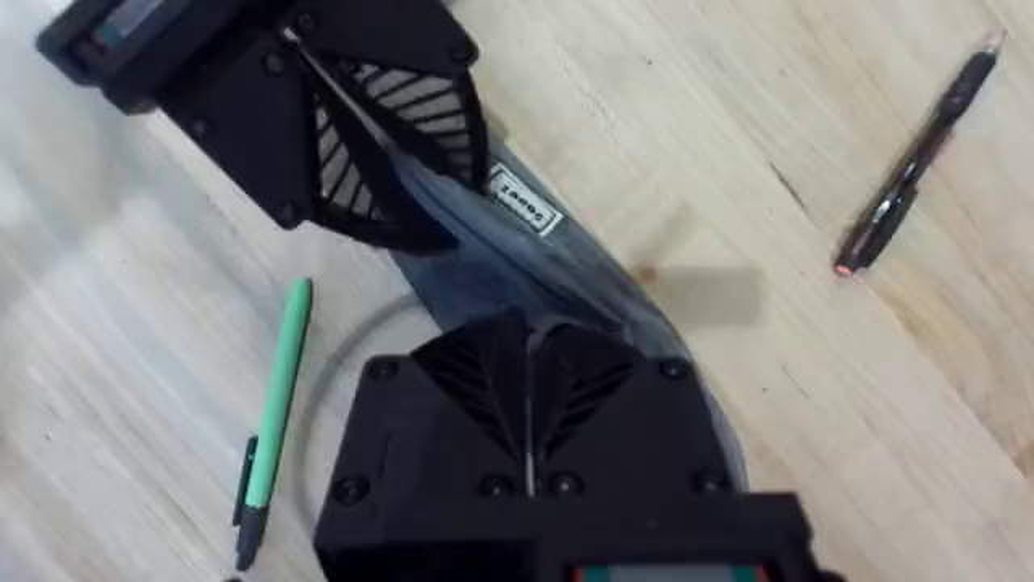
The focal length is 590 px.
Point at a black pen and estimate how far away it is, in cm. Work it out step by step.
Position in the image: (913, 162)
Edges: (842, 275), (1002, 40)
Size in the image = √((1002 − 842)² + (275 − 40)²) = 284 px
Actual size ≈ 14.9 cm
Distance = focal length × actual size / size in the image = 590 × 14.9 / 284 = 31.0 cm
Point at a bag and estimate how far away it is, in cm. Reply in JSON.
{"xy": [542, 275], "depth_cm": 23.0}
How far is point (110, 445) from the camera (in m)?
0.292
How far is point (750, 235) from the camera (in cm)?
29.9
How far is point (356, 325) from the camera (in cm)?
29.5
